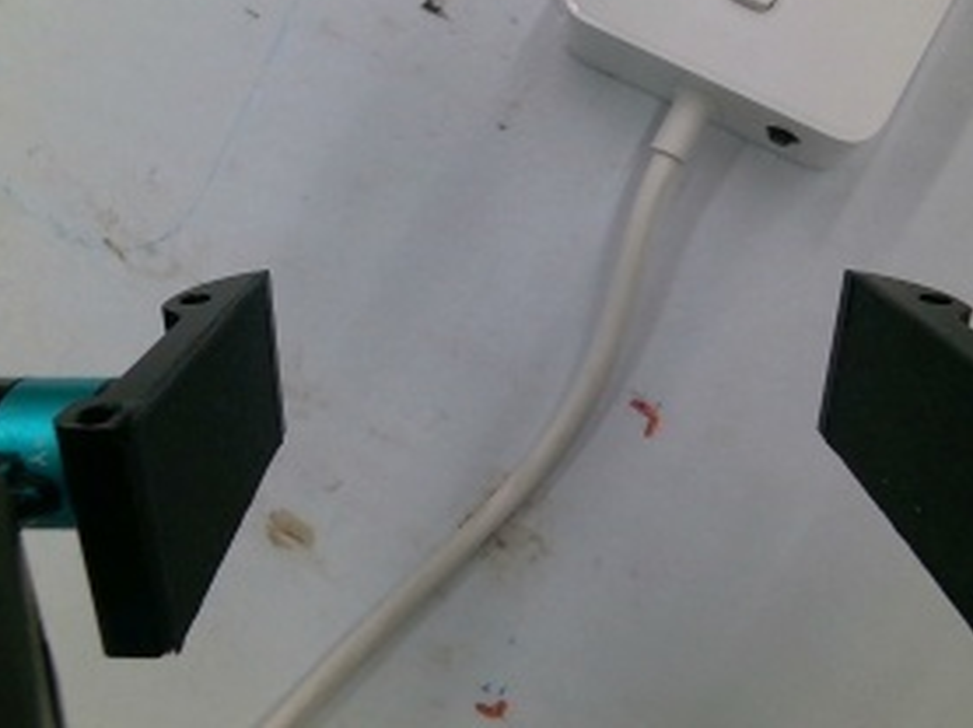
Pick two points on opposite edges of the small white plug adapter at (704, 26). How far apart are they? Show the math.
True size ~ 8.7 cm
Edges: (575, 26), (939, 26)
Size in the image = 939 - 575 = 364 px
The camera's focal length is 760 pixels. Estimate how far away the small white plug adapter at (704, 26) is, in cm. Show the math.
Depth = focal length * true size / size in the image = 760 * 8.7 / 364 = 18.2 cm
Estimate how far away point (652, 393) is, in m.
0.215
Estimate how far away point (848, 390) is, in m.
0.111
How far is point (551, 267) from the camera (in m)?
0.221
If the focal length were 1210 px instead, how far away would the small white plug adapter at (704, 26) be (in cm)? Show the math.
Depth = focal length * true size / size in the image = 1210 * 8.7 / 364 = 28.9 cm
